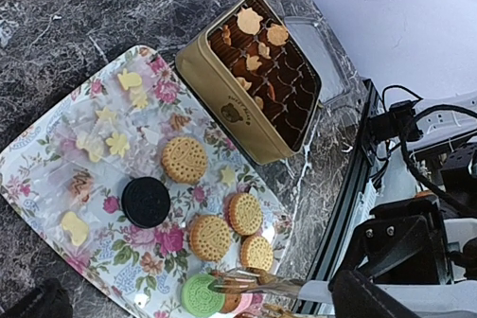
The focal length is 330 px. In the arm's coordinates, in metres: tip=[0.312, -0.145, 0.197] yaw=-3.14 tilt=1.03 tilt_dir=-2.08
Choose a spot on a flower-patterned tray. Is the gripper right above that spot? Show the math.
Flower-patterned tray: at (140, 266)
Going straight down, the gripper lands at: (58, 270)
Error right in the picture ≈ 0.074 m
Error up in the picture ≈ 0.008 m
Picture right, in the arm's axes = (cos(yaw), sin(yaw)) = (cos(-3.14), sin(-3.14)) = (-1.000, -0.002)
Picture up, in the arm's axes = (-sin(yaw), cos(yaw)) = (0.002, -1.000)
Move = error right × picture right + error up × picture up = 0.074 × (-1.000, -0.002) + 0.008 × (0.002, -1.000) = (-0.074, -0.008) m
New position = tip + move = (0.312, -0.145) + (-0.074, -0.008) = (0.238, -0.153) m
Length of the move = √((-0.074)² + (-0.008)²) = 0.074 m
Lined up (within 0.02 m)? 0.074 ≥ 0.02, so no
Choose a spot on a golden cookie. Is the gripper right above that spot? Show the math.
Golden cookie: at (184, 154)
Going straight down, the gripper lands at: (58, 270)
Error right in the picture ≈ 0.112 m
Error up in the picture ≈ 0.119 m
Picture right, in the arm's axes = (cos(yaw), sin(yaw)) = (cos(-3.14), sin(-3.14)) = (-1.000, -0.002)
Picture up, in the arm's axes = (-sin(yaw), cos(yaw)) = (0.002, -1.000)
Move = error right × picture right + error up × picture up = 0.112 × (-1.000, -0.002) + 0.119 × (0.002, -1.000) = (-0.112, -0.119) m
New position = tip + move = (0.312, -0.145) + (-0.112, -0.119) = (0.200, -0.264) m
Length of the move = √((-0.112)² + (-0.119)²) = 0.163 m
Lined up (within 0.02 m)? 0.163 ≥ 0.02, so no
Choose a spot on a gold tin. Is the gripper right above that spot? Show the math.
Gold tin: at (271, 133)
Going straight down, the gripper lands at: (58, 270)
Error right in the picture ≈ 0.206 m
Error up in the picture ≈ 0.152 m
Picture right, in the arm's axes = (cos(yaw), sin(yaw)) = (cos(-3.14), sin(-3.14)) = (-1.000, -0.002)
Picture up, in the arm's axes = (-sin(yaw), cos(yaw)) = (0.002, -1.000)
Move = error right × picture right + error up × picture up = 0.206 × (-1.000, -0.002) + 0.152 × (0.002, -1.000) = (-0.206, -0.152) m
New position = tip + move = (0.312, -0.145) + (-0.206, -0.152) = (0.106, -0.297) m
Length of the move = √((-0.206)² + (-0.152)²) = 0.256 m
Lined up (within 0.02 m)? 0.256 ≥ 0.02, so no
